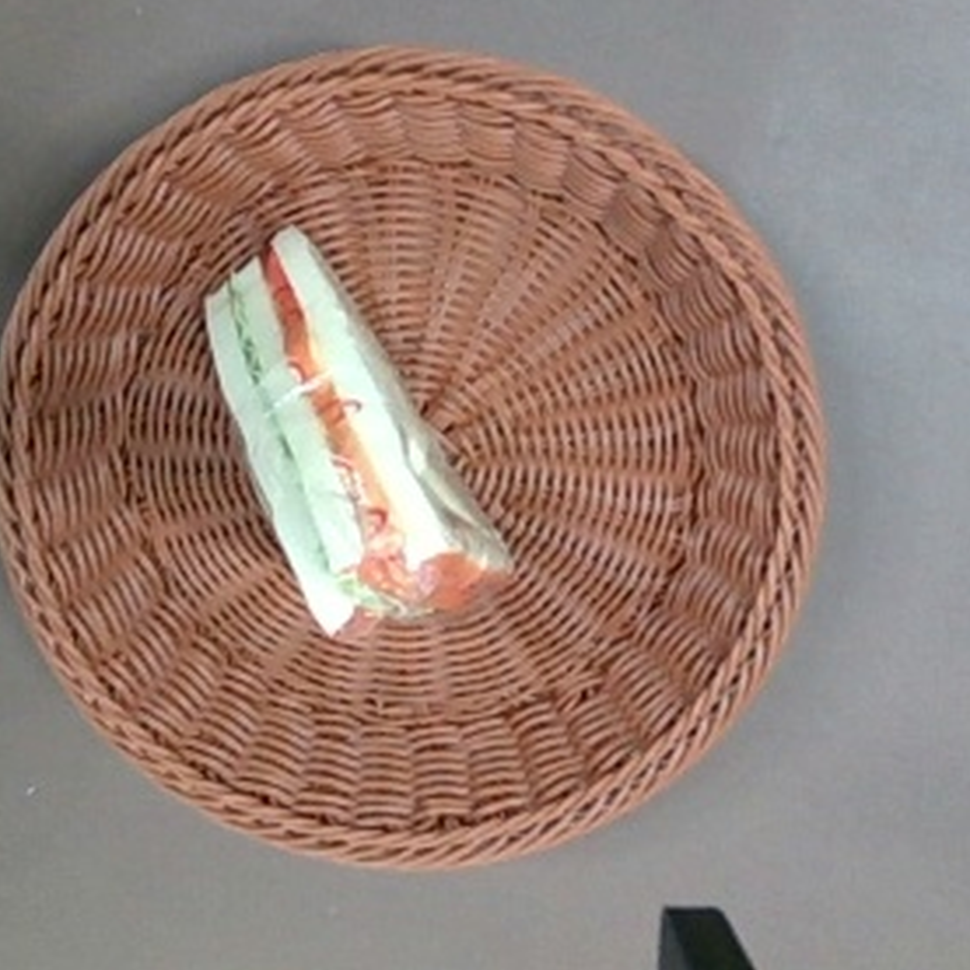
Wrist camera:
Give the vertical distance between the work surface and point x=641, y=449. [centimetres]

Its height is 1.9 centimeters.

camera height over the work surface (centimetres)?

The camera is at 51.9 centimeters.

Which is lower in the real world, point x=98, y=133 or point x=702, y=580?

Point x=98, y=133 is lower.

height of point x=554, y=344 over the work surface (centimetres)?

Its height is 2.0 centimeters.

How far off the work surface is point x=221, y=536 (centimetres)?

Its height is 1.6 centimeters.

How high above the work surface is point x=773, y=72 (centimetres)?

It's 0.0 centimeters up.

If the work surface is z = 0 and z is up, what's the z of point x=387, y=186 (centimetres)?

Its height is 1.6 centimeters.

